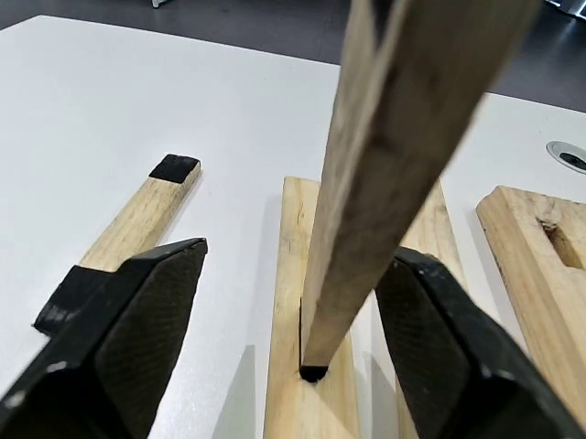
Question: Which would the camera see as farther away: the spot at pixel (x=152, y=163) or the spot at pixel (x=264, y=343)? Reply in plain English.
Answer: The more distant is the spot at pixel (x=152, y=163).

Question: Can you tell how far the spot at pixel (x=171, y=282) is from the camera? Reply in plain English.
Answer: Close to 7.5 cm.

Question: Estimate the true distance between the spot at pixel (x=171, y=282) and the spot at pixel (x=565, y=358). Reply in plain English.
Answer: Straight line: 17.3 cm.

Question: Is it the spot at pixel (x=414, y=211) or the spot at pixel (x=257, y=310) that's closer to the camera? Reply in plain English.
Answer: Going with the spot at pixel (x=414, y=211).

